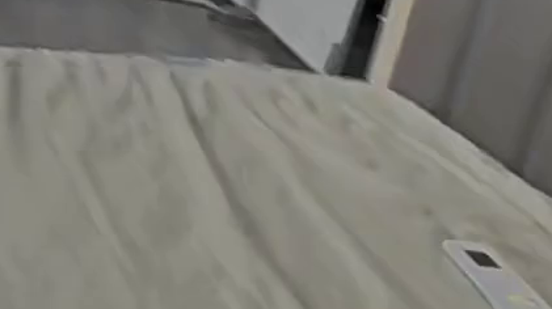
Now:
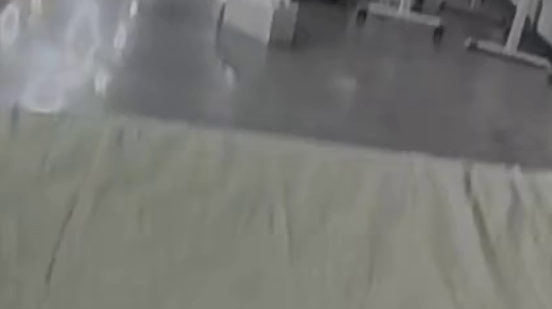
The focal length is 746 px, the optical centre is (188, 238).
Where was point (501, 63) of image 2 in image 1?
[163, 5]
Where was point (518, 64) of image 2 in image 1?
[180, 5]
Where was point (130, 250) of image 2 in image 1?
out of view
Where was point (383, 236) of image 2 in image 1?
out of view
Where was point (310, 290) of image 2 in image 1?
out of view
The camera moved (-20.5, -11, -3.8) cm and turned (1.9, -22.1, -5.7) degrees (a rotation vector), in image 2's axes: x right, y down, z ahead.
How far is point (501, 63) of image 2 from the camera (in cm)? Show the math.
Same point in image 1: (163, 5)
Lens distortion: too large to triangulate
Depth by eye ≈ 345.3 cm
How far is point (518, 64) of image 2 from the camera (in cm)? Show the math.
Same point in image 1: (180, 5)
Lens distortion: too large to triangulate
Depth by eye ≈ 350.6 cm
